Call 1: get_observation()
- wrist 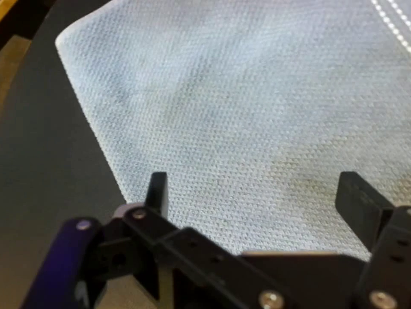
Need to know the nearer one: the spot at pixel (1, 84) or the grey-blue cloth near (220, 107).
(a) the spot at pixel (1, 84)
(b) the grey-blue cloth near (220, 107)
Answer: b
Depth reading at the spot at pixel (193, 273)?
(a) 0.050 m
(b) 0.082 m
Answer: b
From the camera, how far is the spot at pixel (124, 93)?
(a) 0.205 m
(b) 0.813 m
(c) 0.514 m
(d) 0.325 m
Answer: d
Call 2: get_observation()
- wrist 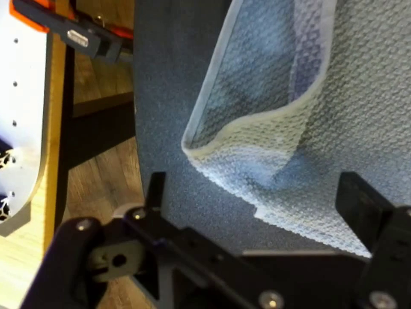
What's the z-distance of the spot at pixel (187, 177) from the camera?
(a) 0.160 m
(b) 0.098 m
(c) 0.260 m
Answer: c
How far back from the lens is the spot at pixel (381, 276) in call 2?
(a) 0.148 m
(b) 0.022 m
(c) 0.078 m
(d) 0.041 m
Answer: c
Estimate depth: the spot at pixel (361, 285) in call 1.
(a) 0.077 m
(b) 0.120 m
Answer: a
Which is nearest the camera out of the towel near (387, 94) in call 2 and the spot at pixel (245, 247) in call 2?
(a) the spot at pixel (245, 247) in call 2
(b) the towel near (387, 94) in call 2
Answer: b
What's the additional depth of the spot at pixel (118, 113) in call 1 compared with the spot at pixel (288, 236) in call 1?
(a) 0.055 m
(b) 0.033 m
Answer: a
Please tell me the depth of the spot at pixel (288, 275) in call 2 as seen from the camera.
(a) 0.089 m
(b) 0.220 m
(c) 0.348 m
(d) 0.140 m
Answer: a
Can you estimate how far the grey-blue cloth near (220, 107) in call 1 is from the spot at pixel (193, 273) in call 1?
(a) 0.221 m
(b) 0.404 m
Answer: a
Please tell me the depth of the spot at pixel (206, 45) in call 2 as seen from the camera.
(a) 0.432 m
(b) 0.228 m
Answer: b
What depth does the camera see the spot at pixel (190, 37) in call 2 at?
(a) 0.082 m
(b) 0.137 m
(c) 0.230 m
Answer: c
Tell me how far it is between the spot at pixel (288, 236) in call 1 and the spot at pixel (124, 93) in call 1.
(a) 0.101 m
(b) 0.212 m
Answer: b
